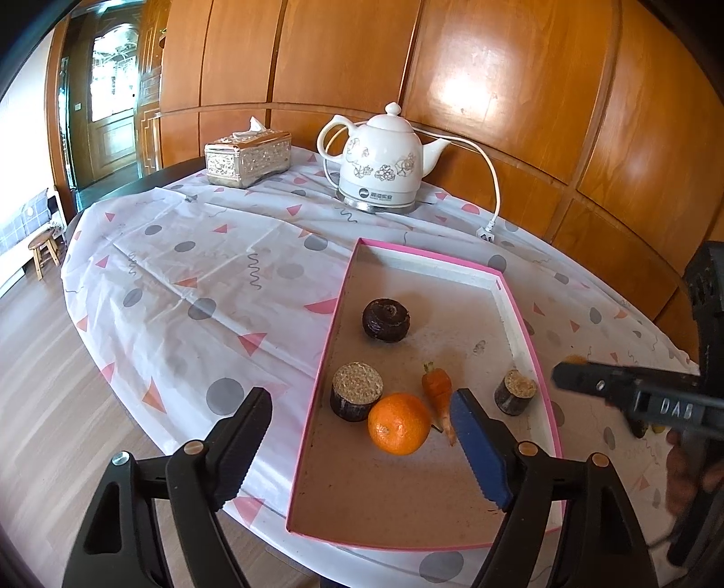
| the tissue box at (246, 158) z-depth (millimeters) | 450 |
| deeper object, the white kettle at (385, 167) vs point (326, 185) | point (326, 185) |
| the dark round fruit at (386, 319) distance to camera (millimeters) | 237 |
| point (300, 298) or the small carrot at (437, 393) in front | small carrot at (437, 393) |
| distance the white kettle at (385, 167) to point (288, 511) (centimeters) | 45.5 |
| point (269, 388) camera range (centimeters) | 19.9 |
